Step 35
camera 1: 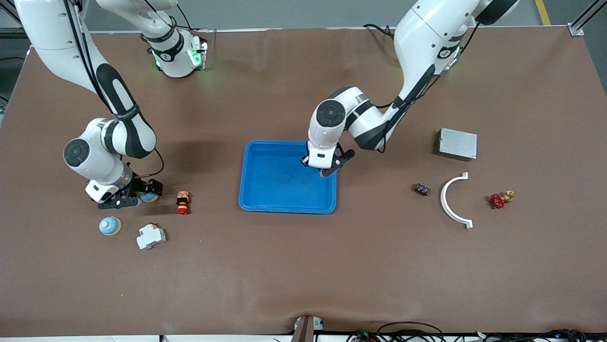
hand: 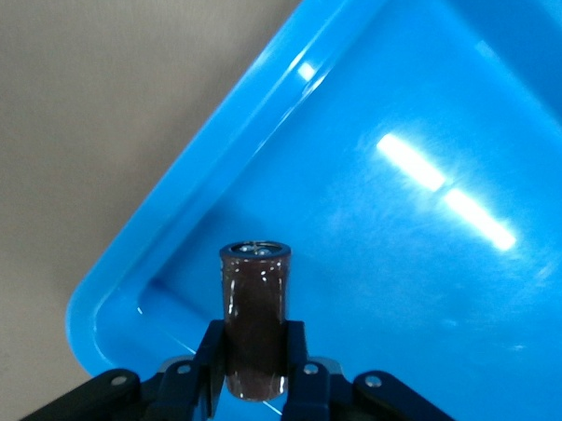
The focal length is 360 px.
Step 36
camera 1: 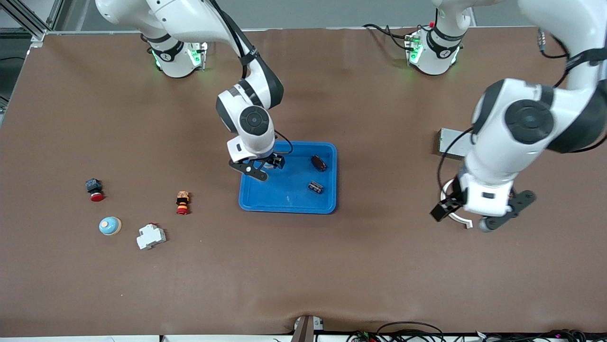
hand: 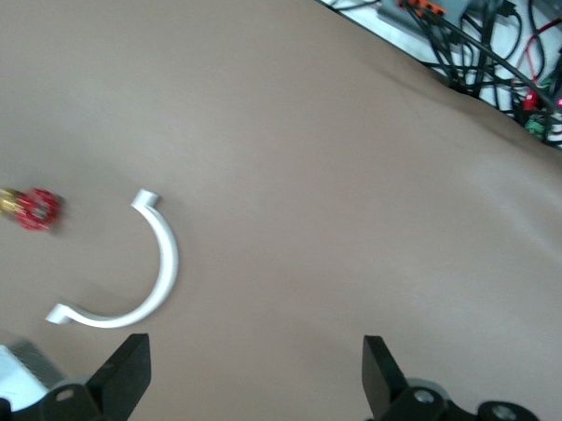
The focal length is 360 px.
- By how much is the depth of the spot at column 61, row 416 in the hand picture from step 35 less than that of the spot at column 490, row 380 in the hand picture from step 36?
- 35.2cm.
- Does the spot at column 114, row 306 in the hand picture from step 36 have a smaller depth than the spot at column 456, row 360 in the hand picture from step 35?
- No.
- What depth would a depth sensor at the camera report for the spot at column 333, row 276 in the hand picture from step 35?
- 18.8cm.
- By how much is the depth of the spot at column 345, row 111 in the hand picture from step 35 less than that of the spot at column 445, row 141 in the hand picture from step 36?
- 28.9cm.
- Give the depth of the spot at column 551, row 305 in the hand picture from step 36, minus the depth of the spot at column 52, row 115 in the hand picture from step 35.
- 27.6cm.
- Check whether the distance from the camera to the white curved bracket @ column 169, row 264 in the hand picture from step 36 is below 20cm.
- No.
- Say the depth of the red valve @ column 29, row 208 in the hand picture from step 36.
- 41.0cm.
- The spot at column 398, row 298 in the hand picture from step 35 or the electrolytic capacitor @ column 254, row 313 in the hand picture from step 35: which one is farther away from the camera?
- The spot at column 398, row 298 in the hand picture from step 35.
